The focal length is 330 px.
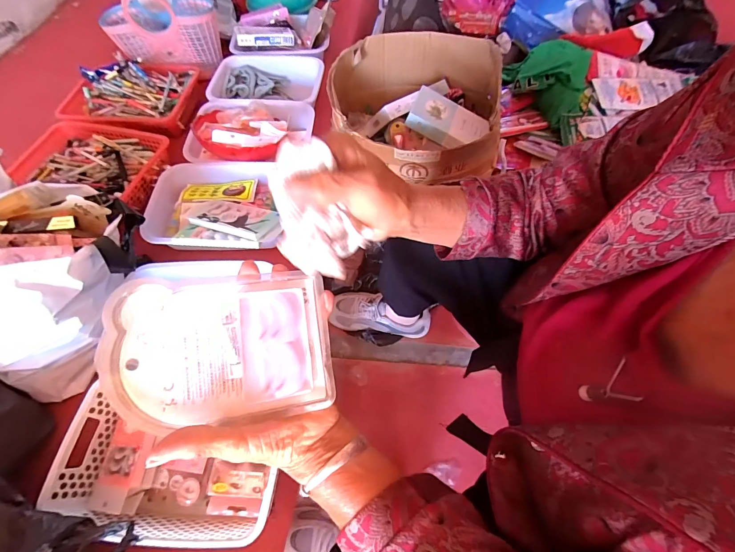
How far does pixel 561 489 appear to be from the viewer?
23.9cm

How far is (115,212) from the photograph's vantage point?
586mm

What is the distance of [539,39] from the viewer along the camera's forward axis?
3.895ft

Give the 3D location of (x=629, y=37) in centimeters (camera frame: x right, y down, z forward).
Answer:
(75.3, -68.6, 95.8)

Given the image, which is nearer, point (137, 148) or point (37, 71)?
point (137, 148)

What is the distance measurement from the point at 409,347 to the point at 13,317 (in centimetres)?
68.6

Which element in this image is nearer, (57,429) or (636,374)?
(636,374)

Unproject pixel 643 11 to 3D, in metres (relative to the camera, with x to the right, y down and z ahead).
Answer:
(1.032, -0.989, 1.248)

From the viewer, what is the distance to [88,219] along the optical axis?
0.570 m

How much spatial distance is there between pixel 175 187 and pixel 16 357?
1.375ft

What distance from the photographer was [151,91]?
2.937 feet

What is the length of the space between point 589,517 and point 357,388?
22.75 inches

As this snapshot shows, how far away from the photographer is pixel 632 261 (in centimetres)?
20.8

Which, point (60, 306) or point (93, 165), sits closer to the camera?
point (60, 306)

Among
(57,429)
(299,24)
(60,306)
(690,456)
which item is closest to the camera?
(690,456)

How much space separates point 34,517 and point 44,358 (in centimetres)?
24.0

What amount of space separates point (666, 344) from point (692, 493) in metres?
0.089

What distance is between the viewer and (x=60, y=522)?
39.7 centimetres

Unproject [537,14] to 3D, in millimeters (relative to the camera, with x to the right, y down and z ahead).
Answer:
(583, -897, 1144)

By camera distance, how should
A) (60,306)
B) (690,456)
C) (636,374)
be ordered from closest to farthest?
(690,456), (636,374), (60,306)

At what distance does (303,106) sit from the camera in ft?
2.736

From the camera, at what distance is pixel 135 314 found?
228 millimetres

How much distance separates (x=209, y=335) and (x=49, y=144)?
0.974m
